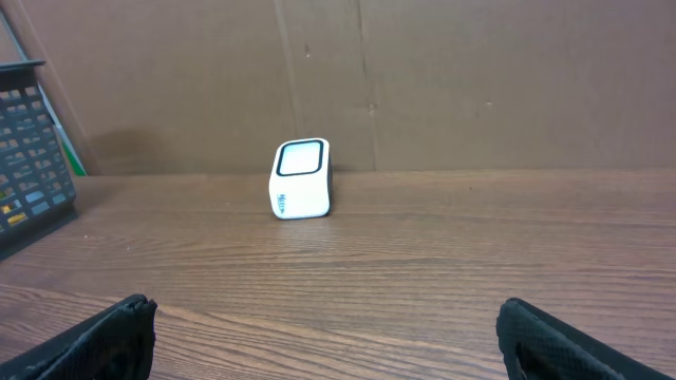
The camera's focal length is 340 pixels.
> How far is the spot at [339, 326] from the spot at [402, 259] (inches)? Digits only.
4.7
> Range to the spot at [106, 287] (inches)? Digits only.
17.2
> Who's farther from the camera here, the spot at [131, 346] or the spot at [339, 326]?
spot at [339, 326]
> Would you say the spot at [100, 173] or the spot at [112, 79] is farther from the camera?
spot at [100, 173]
> How far does the camera sit from the spot at [505, 235] (inches)? Digits only.
16.3
> the depth at the spot at [402, 259] (inches)? Digits only.
15.9
